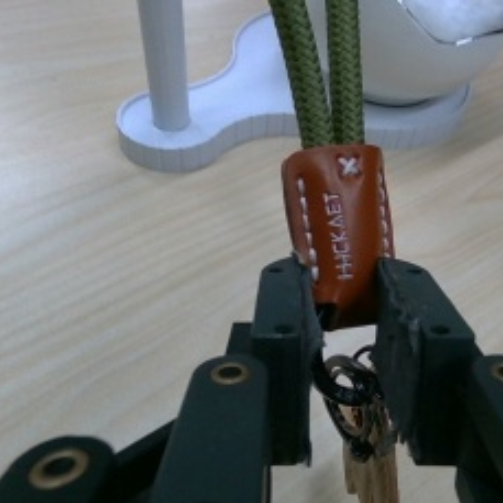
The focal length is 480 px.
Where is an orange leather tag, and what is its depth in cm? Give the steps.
Pixel: (337, 205)
Endpoints: (328, 148), (355, 326)
Span in pixels = sqrt((355 - 328)^2 + (326 - 148)^2) = 180 px
Physical span ≈ 3.4 cm
Distance = focal length * physical span / span in pixels = 480 * 3.4 / 180 = 9.1 cm
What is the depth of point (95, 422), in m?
0.17
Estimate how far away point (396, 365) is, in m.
0.08
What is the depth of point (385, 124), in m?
0.29
